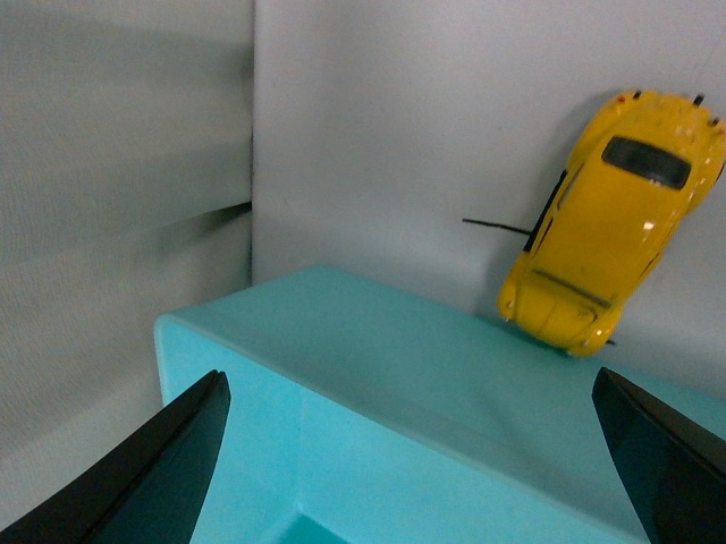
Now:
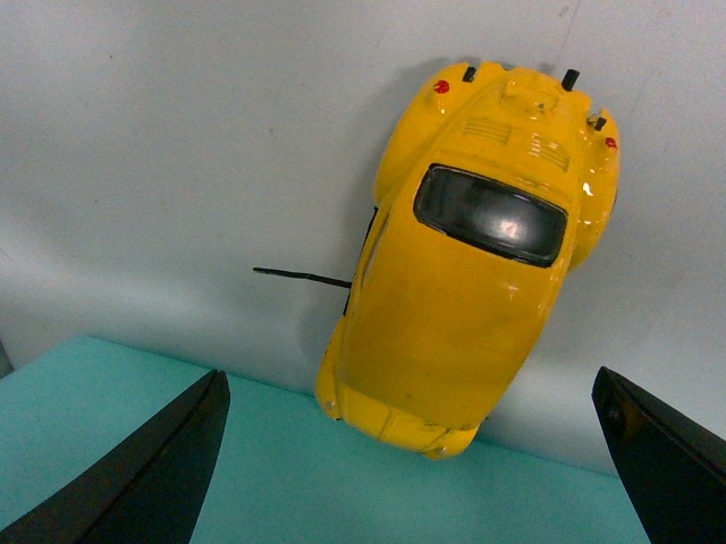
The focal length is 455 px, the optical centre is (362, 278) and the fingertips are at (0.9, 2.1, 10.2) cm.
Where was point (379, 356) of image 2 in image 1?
[569, 243]
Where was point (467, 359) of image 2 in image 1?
[623, 242]
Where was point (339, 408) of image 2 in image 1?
[516, 306]
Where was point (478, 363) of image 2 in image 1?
[628, 244]
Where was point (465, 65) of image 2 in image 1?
[634, 90]
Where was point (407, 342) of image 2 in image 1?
[590, 232]
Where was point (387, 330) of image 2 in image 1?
[578, 226]
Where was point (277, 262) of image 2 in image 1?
[480, 216]
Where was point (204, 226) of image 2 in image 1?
[435, 188]
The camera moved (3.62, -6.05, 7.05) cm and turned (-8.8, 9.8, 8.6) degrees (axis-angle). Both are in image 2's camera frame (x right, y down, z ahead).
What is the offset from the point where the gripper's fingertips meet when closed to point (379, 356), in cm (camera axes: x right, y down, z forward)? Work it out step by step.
Same point in image 1: (569, 243)
Lens distortion: small
Without the rotation = (569, 243) rotated by (8.8, -9.8, -8.6) degrees = (473, 151)
Shift in y = 151 − 356 = -205 px
Pixels from centre = 151 − 278 = -127 px
Depth = (focal length × move down − pixels from centre × move ahead) / shift = (455 × (-6.05) − (-127) × 7.05) / (-205) = (-2752.75 − (-895.35)) / (-205) = -1857.4 / (-205) = 9.1 cm
Right of the camera = (x − centre x) × depth / focal length = (379 − 362) × 9.1 / 455 = 0.3 cm
Down from the camera = (y − centre y) × depth / focal length = (356 − 278) × 9.1 / 455 = 1.6 cm
From the fingertips = (right, down, depth) − fingertips = (0.3, 1.6, 9.1) − (0.9, 2.1, 10.2) = (-0.6, -0.5, -1.1) cm
Between the fingers? maybe
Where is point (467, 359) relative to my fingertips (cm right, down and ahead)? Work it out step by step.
Same point in image 1: (623, 242)
Lens distortion: small
Without the rotation = (623, 242) rotated by (8.8, -9.8, -8.6) degrees = (521, 144)
Shift in y = 144 − 359 = -215 px
Pixels from centre = 144 − 278 = -134 px
Depth = (focal length × move down − pixels from centre × move ahead) / shift = (455 × (-6.05) − (-134) × 7.05) / (-215) = (-2752.75 − (-944.7)) / (-215) = -1808.05 / (-215) = 8.4 cm
Right of the camera = (x − centre x) × depth / focal length = (467 − 362) × 8.4 / 455 = 1.9 cm
Down from the camera = (y − centre y) × depth / focal length = (359 − 278) × 8.4 / 455 = 1.5 cm
From the fingertips = (right, down, depth) − fingertips = (1.9, 1.5, 8.4) − (0.9, 2.1, 10.2) = (1.0, -0.6, -1.8) cm
Between the fingers? maybe
